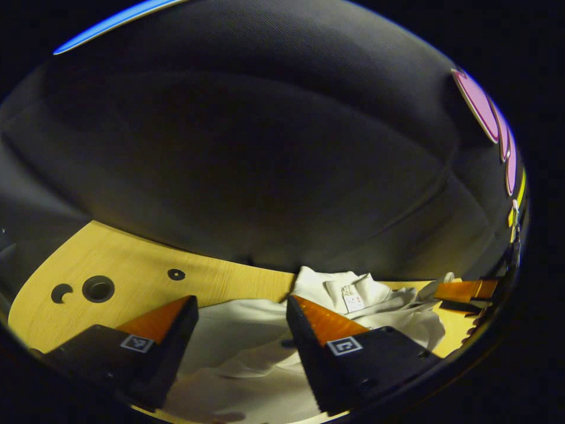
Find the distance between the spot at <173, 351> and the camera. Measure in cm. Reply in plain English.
The estimated depth of the spot at <173, 351> from the camera is 6.2 cm.
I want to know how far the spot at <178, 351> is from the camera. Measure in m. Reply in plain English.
In this image, the depth of the spot at <178, 351> is roughly 0.069 m.
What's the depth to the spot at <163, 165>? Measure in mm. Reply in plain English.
The z-distance from the camera to the spot at <163, 165> is 137 mm.
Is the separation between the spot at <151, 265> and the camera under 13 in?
Yes
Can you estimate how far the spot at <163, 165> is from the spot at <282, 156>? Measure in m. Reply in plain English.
In the real scene, the spot at <282, 156> and the spot at <163, 165> are separated by 0.104 m, point to point.
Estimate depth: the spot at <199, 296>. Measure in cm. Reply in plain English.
From where the picture was taken, the spot at <199, 296> is about 20.4 cm away.
